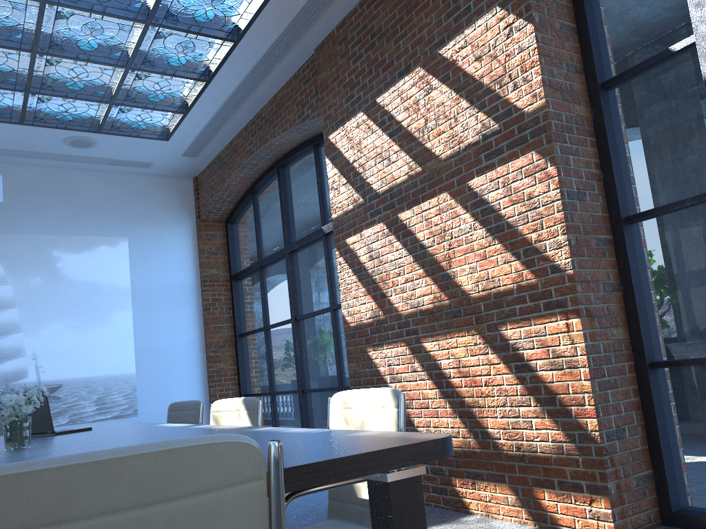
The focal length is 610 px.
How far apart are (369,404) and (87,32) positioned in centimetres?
433

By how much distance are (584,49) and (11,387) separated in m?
6.90

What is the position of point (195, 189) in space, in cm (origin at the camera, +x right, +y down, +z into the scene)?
(-223, -142, 867)

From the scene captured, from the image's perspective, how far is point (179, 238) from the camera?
850 cm

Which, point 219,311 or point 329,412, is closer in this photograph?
point 329,412

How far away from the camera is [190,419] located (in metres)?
4.69

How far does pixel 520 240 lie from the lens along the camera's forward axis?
3604mm

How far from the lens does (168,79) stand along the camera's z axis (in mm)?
5959

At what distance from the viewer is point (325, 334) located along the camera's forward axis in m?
6.57

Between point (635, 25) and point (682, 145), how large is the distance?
0.79 meters

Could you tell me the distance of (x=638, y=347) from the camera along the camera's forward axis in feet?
11.2

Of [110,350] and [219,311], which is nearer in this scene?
[110,350]

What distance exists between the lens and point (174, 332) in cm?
824

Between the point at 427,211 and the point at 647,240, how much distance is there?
4.82ft

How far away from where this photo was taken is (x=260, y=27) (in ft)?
17.2

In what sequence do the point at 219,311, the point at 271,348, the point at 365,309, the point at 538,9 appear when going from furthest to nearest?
1. the point at 219,311
2. the point at 271,348
3. the point at 365,309
4. the point at 538,9

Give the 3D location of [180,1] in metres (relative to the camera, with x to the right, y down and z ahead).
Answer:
(-1.35, -2.26, 4.79)

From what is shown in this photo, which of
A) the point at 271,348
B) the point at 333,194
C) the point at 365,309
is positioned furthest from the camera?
the point at 271,348

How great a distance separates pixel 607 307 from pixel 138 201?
6.66 m

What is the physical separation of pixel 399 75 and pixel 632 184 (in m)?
1.92

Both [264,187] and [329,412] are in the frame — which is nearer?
[329,412]

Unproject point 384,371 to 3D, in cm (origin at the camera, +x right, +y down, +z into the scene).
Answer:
(25, 65, 480)

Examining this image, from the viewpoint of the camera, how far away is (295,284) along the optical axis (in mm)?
7132
